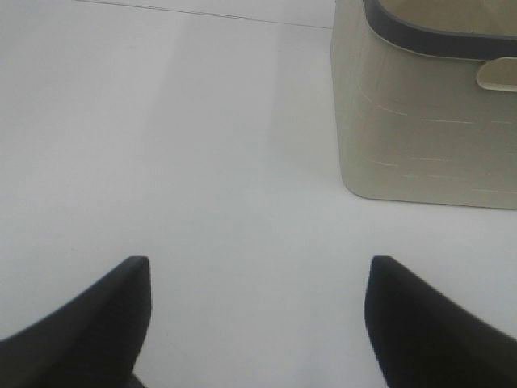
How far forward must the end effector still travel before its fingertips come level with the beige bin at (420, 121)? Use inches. ~8.9 inches.
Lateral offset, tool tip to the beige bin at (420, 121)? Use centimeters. Right 13.8 centimeters.
